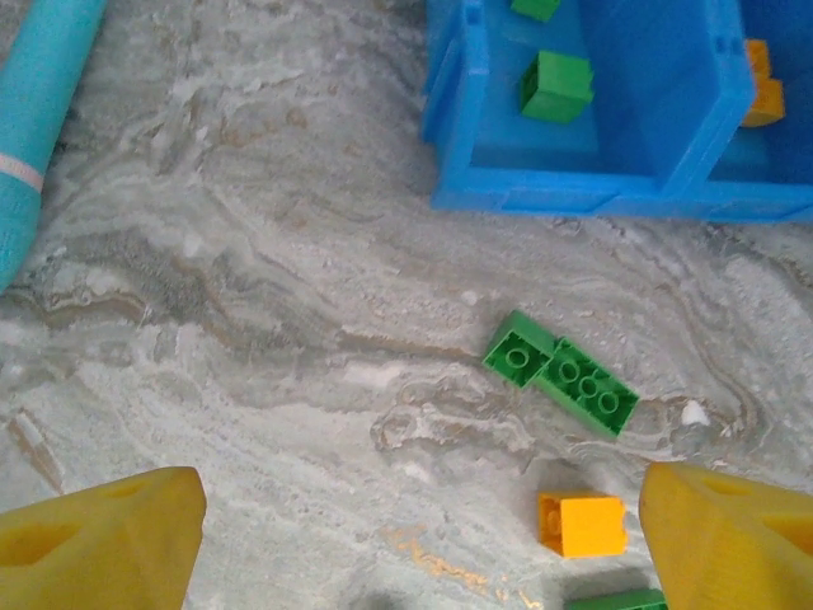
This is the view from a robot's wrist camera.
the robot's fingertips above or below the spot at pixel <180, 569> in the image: above
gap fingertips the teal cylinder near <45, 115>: 0.312 m
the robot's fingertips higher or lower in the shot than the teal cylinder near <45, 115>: lower
